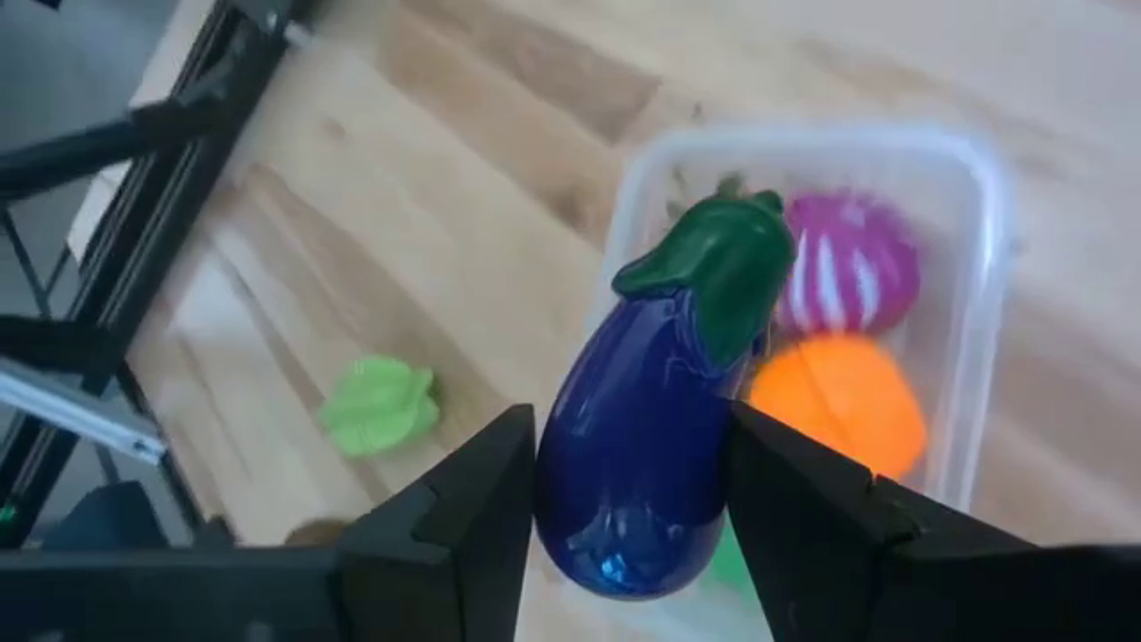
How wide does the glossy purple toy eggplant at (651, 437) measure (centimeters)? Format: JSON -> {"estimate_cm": 2.6}
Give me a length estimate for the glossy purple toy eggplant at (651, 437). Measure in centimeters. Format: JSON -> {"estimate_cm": 6.6}
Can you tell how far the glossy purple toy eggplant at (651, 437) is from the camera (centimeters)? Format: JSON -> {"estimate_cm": 8.9}
